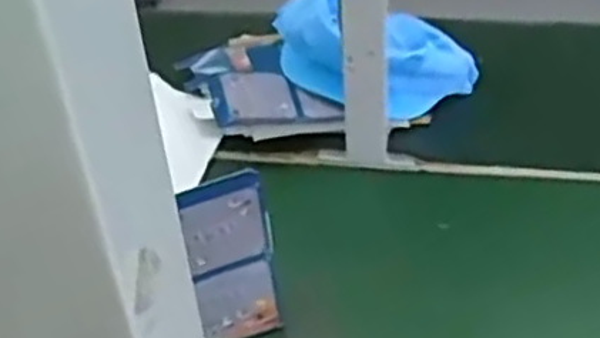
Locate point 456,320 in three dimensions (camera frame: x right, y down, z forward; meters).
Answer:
(0.152, 0.146, 0.867)

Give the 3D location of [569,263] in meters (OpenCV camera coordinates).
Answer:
(0.255, 0.089, 0.849)

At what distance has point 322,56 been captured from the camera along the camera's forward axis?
0.90 m

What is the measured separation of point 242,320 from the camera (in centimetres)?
73.4

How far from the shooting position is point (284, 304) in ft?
2.87

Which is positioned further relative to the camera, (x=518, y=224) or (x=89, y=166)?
(x=518, y=224)

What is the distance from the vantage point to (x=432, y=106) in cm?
93.9

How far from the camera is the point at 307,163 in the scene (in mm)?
902

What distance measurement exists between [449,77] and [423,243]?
186 millimetres

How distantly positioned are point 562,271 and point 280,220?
27.6cm

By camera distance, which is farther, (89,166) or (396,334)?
(396,334)

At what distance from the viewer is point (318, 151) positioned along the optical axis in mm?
904

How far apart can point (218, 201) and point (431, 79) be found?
0.36 meters

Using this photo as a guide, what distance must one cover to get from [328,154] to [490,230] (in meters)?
0.18

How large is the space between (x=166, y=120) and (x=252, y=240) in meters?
0.27

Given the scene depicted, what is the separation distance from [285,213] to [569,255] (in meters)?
0.28

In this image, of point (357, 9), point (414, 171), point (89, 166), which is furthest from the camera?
point (414, 171)

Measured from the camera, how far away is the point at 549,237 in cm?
85.3

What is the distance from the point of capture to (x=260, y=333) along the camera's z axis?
743 mm

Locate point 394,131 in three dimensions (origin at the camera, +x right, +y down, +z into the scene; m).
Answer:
(0.097, -0.038, 0.924)

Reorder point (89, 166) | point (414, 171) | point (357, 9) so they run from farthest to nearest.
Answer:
point (414, 171)
point (357, 9)
point (89, 166)

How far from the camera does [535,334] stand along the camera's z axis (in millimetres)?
853
